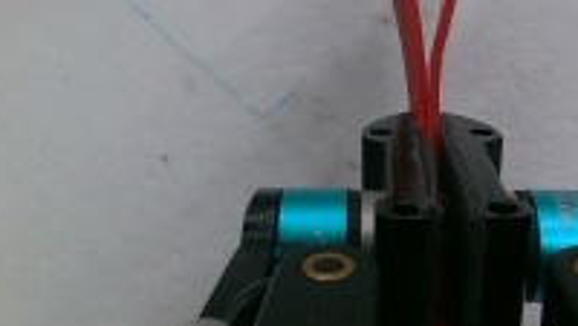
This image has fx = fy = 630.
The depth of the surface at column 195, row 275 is 0.13 metres.
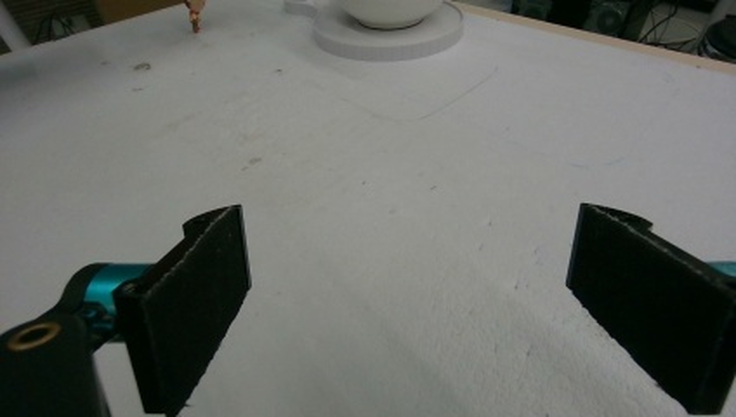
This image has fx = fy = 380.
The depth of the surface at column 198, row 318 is 0.07 metres.
